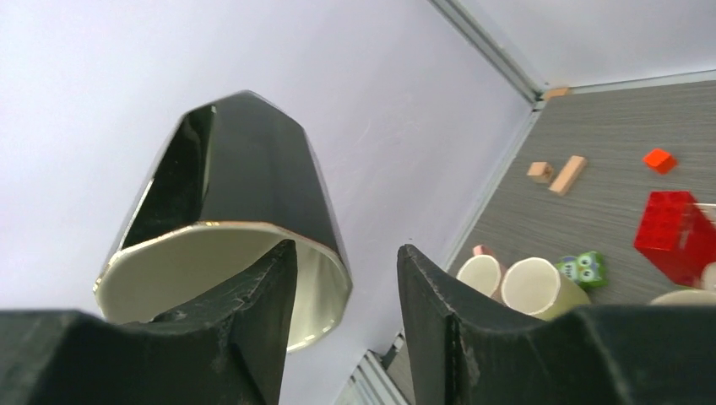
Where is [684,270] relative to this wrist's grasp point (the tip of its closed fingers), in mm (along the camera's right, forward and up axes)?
(335, 213, -46)

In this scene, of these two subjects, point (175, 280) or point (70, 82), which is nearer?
point (175, 280)

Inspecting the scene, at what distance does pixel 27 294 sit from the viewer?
24.05 inches

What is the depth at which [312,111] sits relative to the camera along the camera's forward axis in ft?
2.33

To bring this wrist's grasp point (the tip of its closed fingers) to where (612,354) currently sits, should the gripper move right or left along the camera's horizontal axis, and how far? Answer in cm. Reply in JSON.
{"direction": "right", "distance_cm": 2.6}

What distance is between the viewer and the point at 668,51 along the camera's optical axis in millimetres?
576

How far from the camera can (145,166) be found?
63.3 centimetres

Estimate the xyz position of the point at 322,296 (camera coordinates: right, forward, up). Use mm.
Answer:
(-12, 140, -34)

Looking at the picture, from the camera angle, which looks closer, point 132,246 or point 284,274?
point 132,246

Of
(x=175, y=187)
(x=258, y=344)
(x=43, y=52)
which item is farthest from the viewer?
(x=43, y=52)

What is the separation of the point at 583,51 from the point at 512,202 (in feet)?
1.01

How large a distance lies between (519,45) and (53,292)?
3.290 ft

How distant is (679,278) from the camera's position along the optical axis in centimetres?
38.0

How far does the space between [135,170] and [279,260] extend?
2.051ft

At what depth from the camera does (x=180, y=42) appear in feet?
2.00

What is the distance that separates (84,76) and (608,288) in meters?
0.86

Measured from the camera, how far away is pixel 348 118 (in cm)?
74.0

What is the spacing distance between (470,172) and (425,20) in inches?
13.92

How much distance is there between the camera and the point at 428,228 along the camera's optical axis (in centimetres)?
86.8

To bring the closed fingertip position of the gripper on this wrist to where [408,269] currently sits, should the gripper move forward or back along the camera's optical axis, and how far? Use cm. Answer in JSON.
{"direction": "back", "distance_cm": 2.7}

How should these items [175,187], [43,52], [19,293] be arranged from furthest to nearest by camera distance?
[19,293], [43,52], [175,187]

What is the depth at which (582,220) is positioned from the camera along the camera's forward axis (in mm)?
598

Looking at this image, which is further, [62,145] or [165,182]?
[62,145]

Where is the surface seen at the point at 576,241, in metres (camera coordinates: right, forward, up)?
(0.361, 0.589, -0.056)

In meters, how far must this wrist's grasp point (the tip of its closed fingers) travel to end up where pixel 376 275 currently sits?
0.71

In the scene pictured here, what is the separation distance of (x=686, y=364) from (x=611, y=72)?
83.8 centimetres

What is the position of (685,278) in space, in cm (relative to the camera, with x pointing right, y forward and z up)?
(34.5, 37.7, -7.5)
